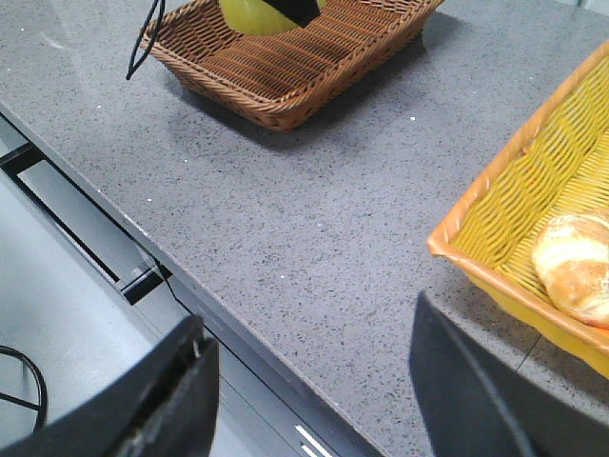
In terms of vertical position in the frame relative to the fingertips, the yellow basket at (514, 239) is further up.
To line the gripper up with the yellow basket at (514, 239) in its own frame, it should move 6 inches to the right and 3 inches down.
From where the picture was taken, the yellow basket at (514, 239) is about 15 inches away.
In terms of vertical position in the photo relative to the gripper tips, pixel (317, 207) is further up.
